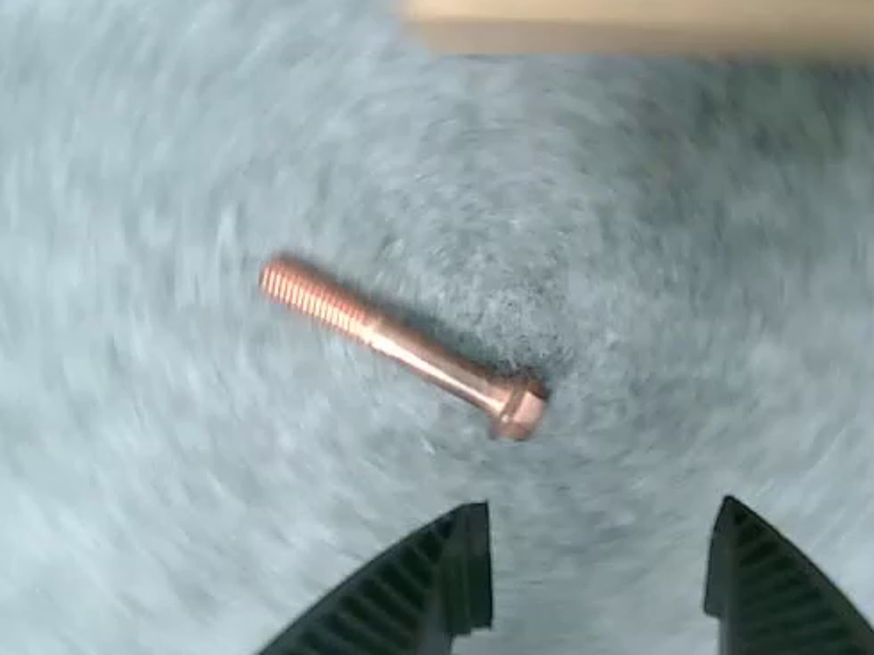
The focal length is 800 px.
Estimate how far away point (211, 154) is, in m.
0.19
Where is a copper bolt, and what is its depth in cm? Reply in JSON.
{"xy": [512, 402], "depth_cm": 20.6}
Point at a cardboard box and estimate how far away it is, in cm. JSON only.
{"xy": [473, 6], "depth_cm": 12.2}
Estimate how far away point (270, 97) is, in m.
0.19
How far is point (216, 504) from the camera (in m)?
0.22
